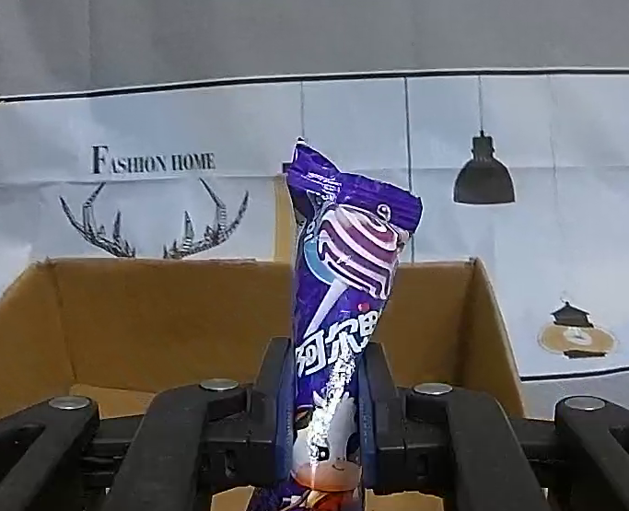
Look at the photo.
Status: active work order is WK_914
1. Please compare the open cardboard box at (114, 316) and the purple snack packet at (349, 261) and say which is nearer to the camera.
purple snack packet
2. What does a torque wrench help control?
How tightly a bolt is turned.
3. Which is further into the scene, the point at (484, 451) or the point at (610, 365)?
point at (610, 365)
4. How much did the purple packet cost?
I can't tell its price from the photo.
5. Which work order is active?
The active work order is WK_914.
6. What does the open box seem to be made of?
It seems to be made of brown cardboard.
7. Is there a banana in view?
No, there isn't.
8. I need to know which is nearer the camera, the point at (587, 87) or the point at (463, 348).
point at (463, 348)
